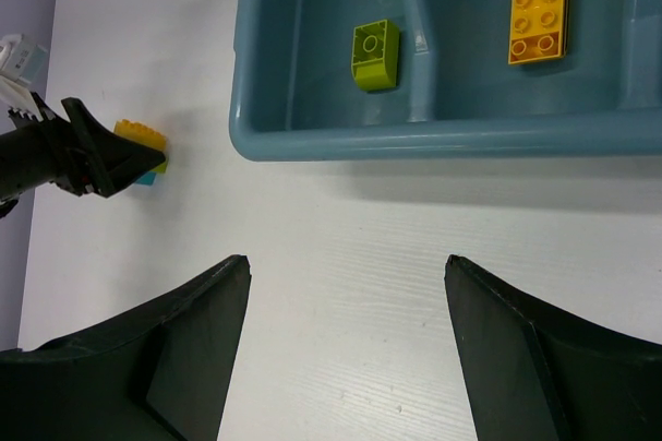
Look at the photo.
**how far the tray at x=436, y=141 from gripper fingers
Tell me briefly.**
0.106 metres from the fingertips.

